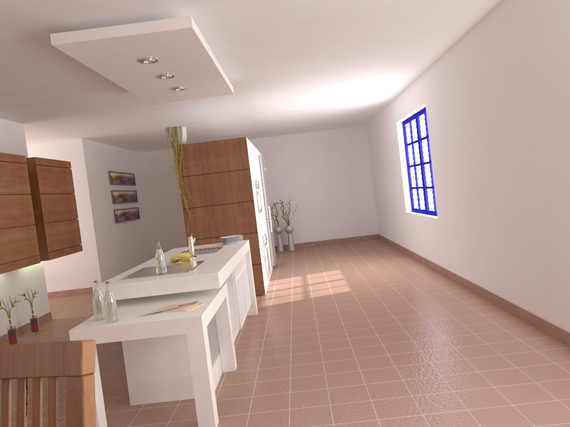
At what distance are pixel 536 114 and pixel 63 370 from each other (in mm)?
3489

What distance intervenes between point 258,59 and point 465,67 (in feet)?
6.35

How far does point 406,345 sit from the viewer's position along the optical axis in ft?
12.3

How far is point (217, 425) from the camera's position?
2788mm

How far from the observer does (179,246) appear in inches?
432

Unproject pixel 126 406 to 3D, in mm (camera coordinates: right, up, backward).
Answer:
(-1031, -1255, -3213)

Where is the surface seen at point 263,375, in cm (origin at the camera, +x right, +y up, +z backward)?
(-15, -114, -347)

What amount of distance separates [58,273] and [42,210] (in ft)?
8.78

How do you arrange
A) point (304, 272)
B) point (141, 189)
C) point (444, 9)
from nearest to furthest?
1. point (444, 9)
2. point (304, 272)
3. point (141, 189)

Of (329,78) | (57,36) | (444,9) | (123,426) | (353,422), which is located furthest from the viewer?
(329,78)

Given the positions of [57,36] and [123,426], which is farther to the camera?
[57,36]

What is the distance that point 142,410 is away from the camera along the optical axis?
312cm

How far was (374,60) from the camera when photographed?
5.08 m

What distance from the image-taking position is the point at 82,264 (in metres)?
7.98

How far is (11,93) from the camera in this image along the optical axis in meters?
4.67

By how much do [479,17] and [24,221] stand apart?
486 cm

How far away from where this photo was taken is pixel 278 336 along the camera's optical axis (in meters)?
4.37

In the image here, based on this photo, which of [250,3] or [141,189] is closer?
[250,3]

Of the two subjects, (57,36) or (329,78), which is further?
(329,78)

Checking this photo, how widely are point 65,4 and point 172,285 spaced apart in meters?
1.80

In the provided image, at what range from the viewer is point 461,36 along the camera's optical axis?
180 inches

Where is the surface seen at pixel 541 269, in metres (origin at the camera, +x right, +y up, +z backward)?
(1.88, -0.41, -3.62)

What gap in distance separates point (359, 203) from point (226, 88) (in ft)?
21.0
